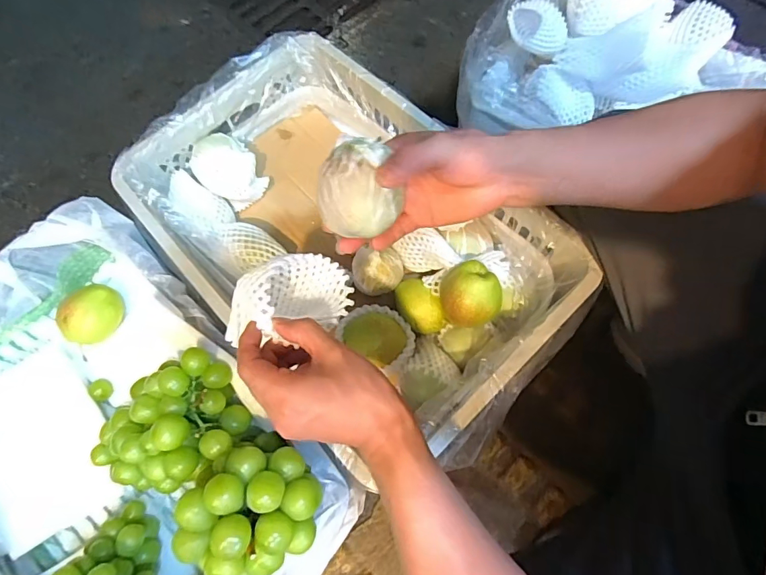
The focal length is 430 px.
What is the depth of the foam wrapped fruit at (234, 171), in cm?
62.4
